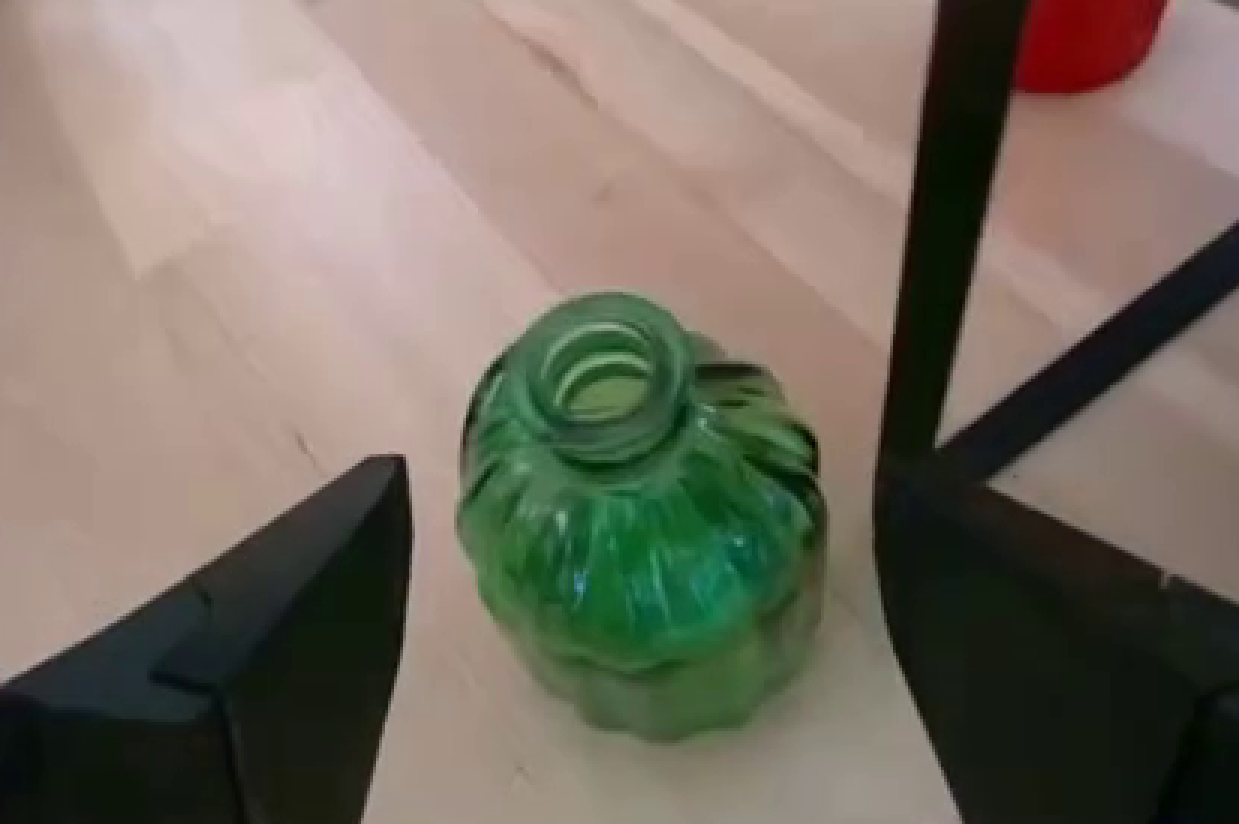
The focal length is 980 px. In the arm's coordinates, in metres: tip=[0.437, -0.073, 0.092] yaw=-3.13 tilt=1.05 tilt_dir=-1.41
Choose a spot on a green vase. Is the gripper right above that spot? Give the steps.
Green vase: at (642, 509)
Where the gripper would land: (690, 698)
Offset right in the image ≈ -0.003 m
Offset up in the image ≈ 0.020 m
Image right, in the arm's axes = (cos(yaw), sin(yaw)) = (cos(-3.13), sin(-3.13)) = (-1.000, -0.012)
Image up, in the arm's axes = (-sin(yaw), cos(yaw)) = (0.012, -1.000)
Move = offset right × image right + offset up × image up = -0.003 × (-1.000, -0.012) + 0.020 × (0.012, -1.000) = (0.003, -0.020) m
Goal = tip + move = (0.437, -0.073) + (0.003, -0.020) = (0.440, -0.093) m
Length of the move = √(0.003² + (-0.020)²) = 0.02022 m
Lined up (within 0.02 m)? 0.02022 ≥ 0.02, so no
